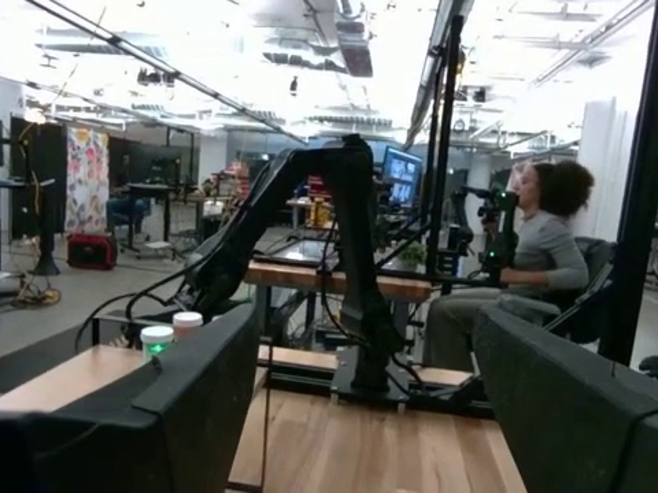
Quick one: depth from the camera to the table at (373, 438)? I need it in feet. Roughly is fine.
About 2 feet
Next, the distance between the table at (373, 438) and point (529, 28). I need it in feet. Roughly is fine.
About 14 feet
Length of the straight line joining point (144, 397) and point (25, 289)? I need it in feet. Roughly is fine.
About 14 feet
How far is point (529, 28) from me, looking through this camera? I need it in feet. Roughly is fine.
About 13 feet
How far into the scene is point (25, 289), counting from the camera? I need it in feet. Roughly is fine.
About 12 feet
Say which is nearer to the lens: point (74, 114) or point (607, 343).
Point (607, 343)
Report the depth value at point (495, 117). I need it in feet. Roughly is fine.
About 15 feet
